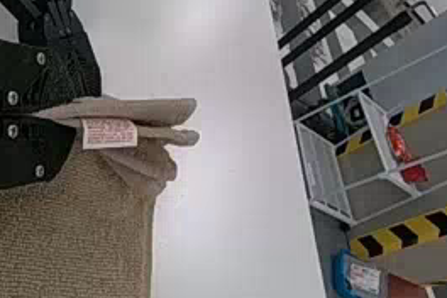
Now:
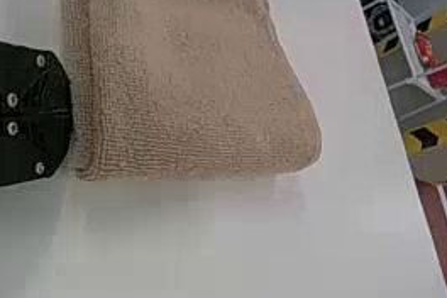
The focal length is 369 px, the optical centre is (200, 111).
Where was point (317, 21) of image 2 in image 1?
[230, 136]
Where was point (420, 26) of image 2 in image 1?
[393, 120]
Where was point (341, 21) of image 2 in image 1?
[262, 134]
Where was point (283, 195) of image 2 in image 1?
out of view
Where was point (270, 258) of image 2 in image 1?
out of view
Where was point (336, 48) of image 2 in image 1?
[249, 166]
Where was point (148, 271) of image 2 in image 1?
out of view
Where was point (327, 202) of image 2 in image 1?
out of view
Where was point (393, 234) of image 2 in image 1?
out of view
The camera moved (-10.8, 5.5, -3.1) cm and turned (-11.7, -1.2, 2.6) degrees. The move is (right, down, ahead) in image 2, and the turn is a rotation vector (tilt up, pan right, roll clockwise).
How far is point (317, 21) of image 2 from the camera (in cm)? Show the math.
Match in image 1: (230, 136)
Lens distortion: small
With the camera's turn undone = (230, 136) rotated by (11.7, 1.2, -2.6) degrees = (237, 59)
Parallax in x = 237 - 317 = -80 px
Pixels from centre = 237 - 200 = 37 px
Depth = (focal length · move right - pixels from centre · move ahead) / parallax = (369 · (-10.8) - 37 · (-3.1)) / (-80) = (-3985.2 - (-114.7)) / (-80) = -3870.5 / (-80) = 48.4 cm
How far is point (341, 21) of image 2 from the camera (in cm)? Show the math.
Match in image 1: (262, 134)
Lens distortion: small
With the camera's turn undone = (262, 134) rotated by (11.7, 1.2, -2.6) degrees = (270, 55)
Parallax in x = 270 - 341 = -71 px
Pixels from centre = 270 - 200 = 70 px
Depth = (focal length · move right - pixels from centre · move ahead) / parallax = (369 · (-10.8) - 70 · (-3.1)) / (-71) = (-3985.2 - (-217)) / (-71) = -3768.2 / (-71) = 53.1 cm
